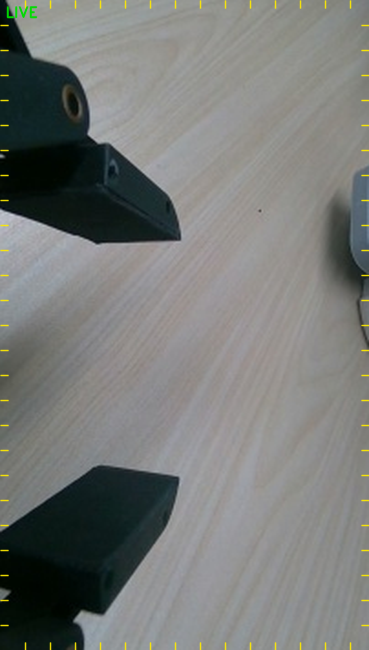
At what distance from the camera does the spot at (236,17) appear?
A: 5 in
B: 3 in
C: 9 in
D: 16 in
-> C
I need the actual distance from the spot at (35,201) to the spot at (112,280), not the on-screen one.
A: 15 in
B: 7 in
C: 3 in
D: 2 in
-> C
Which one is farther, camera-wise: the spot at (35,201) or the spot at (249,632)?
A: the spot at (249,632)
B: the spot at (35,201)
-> A
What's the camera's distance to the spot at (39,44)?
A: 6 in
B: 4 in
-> A
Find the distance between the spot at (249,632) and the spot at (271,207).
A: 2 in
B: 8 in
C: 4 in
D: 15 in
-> B
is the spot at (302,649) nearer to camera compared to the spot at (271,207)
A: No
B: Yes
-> B
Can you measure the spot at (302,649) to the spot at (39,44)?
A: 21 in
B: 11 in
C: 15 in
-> B
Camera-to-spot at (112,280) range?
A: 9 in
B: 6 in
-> B
